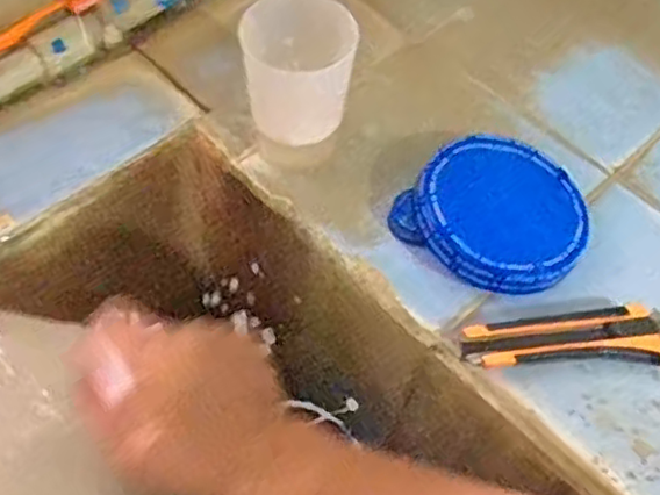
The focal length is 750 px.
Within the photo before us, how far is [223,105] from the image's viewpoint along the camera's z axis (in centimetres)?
59.2

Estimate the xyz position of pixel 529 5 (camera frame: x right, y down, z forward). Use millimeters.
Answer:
(183, -222, 688)

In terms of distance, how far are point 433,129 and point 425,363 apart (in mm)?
196

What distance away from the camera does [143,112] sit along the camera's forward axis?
58.9 centimetres

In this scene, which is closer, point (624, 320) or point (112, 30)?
point (624, 320)

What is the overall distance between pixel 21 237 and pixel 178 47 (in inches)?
8.40

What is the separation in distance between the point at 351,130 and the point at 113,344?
0.283 metres

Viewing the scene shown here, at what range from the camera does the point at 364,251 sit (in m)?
0.519

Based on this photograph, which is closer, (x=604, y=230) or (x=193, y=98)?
(x=604, y=230)

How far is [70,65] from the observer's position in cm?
58.9

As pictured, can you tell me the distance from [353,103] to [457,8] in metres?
0.154

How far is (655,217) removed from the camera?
1.805 feet

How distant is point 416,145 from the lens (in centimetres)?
58.6

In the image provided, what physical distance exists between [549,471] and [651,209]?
215 millimetres

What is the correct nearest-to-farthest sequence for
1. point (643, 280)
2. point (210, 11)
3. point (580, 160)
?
point (643, 280) → point (580, 160) → point (210, 11)

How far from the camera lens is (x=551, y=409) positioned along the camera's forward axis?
0.463 metres

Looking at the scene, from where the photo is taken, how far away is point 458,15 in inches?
26.31

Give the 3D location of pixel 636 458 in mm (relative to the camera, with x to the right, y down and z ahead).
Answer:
(183, 126, 451)

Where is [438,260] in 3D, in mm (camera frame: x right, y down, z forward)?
(73, 9, 503)

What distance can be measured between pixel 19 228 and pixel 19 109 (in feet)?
0.343

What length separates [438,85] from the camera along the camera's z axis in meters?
0.626

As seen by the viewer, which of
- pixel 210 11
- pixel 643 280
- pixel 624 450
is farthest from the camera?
pixel 210 11

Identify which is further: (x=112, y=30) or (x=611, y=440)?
(x=112, y=30)
